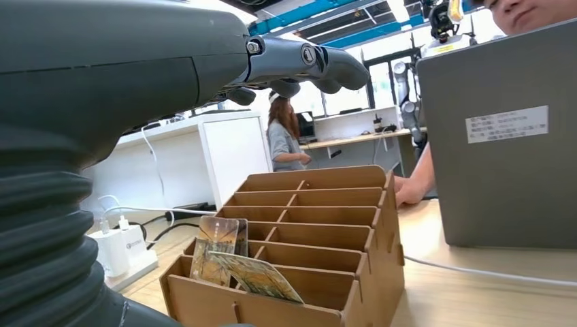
Next, the distance between the point at (371, 182) and the point at (353, 201).
[1] 3 centimeters
[2] 5 centimeters
1
Depth to the point at (371, 182), please.
[1] 69 centimeters
[2] 32 centimeters
2
The point at (353, 201) is how far from the camera?
[1] 66 centimeters
[2] 21 centimeters
[3] 31 centimeters
[4] 45 centimeters
3
